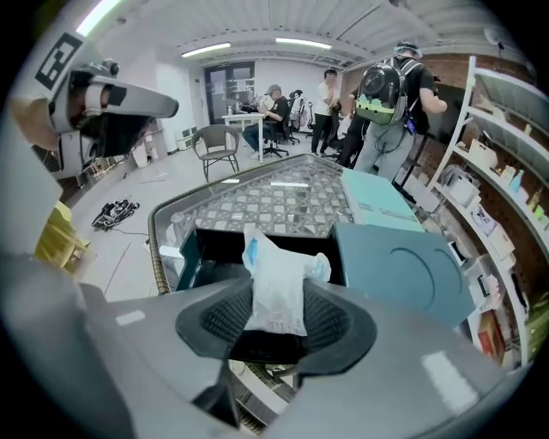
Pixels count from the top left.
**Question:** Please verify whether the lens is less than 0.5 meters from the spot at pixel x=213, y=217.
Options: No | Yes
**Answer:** Yes

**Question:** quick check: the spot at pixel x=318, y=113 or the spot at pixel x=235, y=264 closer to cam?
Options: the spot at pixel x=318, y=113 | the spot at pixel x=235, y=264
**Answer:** the spot at pixel x=235, y=264

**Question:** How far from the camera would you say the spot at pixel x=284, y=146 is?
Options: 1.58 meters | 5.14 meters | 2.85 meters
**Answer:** 2.85 meters

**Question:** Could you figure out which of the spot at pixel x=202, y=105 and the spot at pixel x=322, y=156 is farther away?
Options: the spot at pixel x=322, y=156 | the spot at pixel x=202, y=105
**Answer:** the spot at pixel x=202, y=105

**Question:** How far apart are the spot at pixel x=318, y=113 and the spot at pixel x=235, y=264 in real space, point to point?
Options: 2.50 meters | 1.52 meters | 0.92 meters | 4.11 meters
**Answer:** 2.50 meters

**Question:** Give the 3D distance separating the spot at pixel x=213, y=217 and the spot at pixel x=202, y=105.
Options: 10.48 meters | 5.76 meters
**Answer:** 5.76 meters

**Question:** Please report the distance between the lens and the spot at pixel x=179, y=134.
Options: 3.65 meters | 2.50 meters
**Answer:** 2.50 meters

